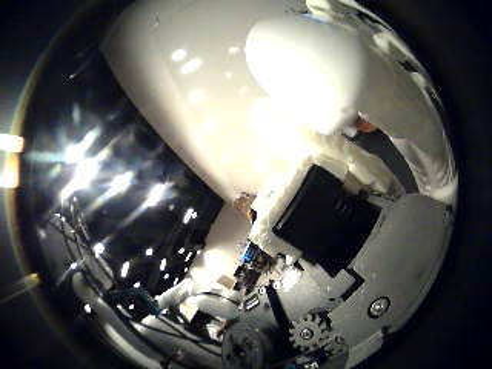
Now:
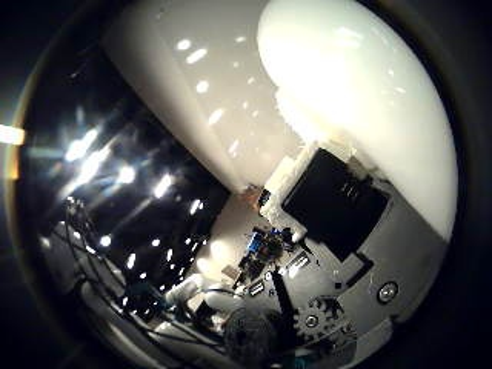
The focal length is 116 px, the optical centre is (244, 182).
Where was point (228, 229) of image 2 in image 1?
[222, 239]
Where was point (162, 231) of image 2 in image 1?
[155, 240]
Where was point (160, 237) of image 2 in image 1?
[154, 246]
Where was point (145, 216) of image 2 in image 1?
[139, 223]
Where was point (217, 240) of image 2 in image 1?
[211, 249]
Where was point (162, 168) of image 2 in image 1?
[155, 175]
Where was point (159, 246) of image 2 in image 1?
[152, 255]
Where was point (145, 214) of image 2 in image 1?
[139, 222]
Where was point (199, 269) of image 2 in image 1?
[193, 279]
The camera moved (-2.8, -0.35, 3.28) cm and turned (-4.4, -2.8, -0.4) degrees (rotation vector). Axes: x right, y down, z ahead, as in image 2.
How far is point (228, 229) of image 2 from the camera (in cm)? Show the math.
In image 1: (222, 239)
Lens distortion: small
With the camera's turn undone = (222, 239) rotated by (4.4, 2.8, 0.4) degrees = (228, 228)
Shift in y = 228 - 229 = -1 px, too small to triangulate
Depth by eye: about 614.4 cm
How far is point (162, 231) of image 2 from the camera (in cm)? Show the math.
In image 1: (155, 240)
Lens distortion: too large to triangulate
Depth by eye: about 352.0 cm
